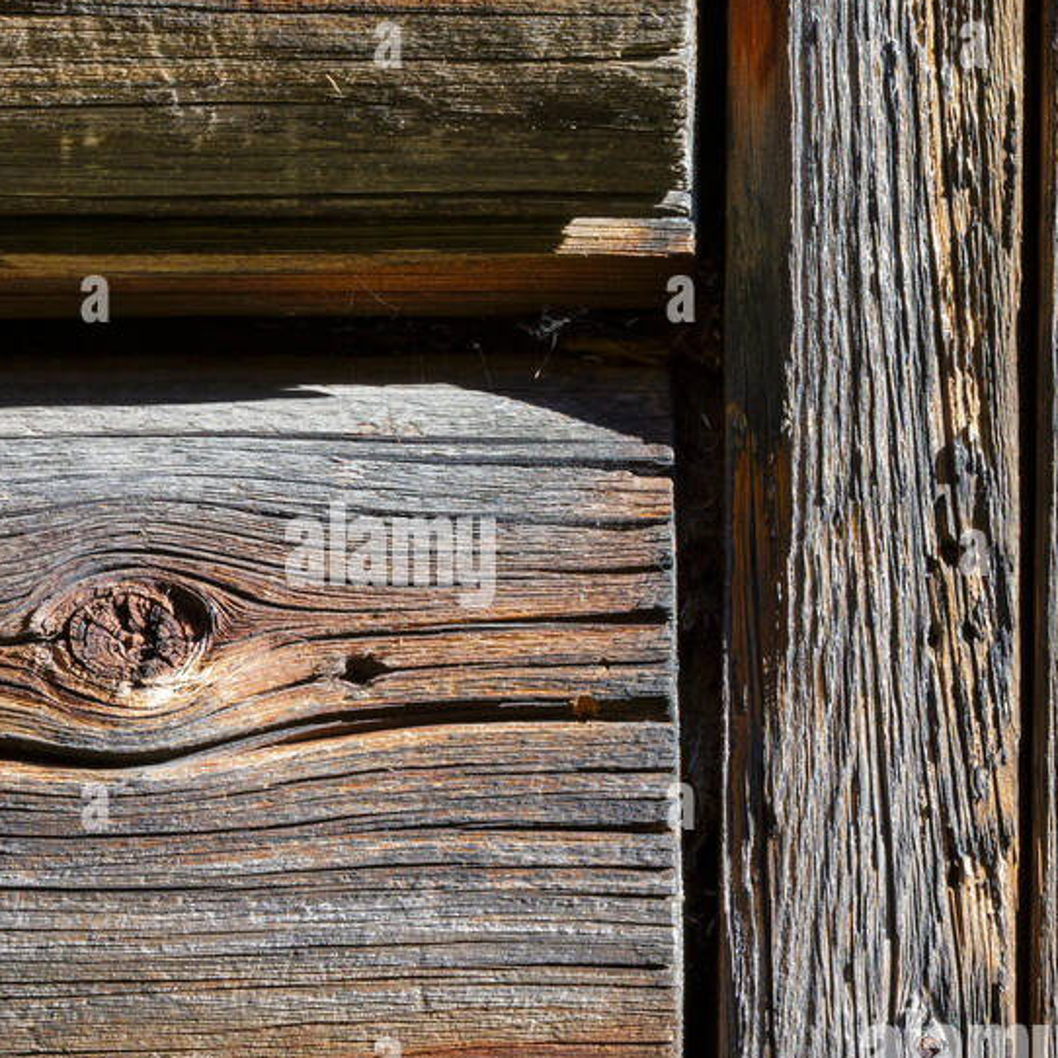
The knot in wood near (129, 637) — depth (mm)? 582
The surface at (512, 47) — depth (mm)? 572
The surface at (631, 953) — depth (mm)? 580
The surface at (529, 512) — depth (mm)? 587
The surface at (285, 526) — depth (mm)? 585
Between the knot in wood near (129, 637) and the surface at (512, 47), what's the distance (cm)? 17.0
